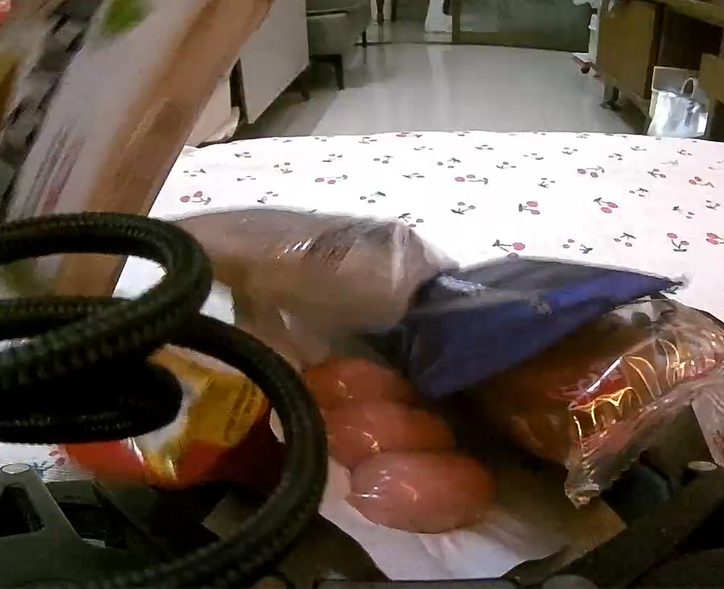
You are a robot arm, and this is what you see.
> Kindly provide the distance between pixel 707,296 and pixel 406,184. Give it in centimeters.
16.5 centimeters
> How far away does pixel 656,249 sit from the point where this was shot in centimeters?
22.4 centimeters
> please estimate depth for pixel 475,374
Give it in centimeters.
10.6 centimeters
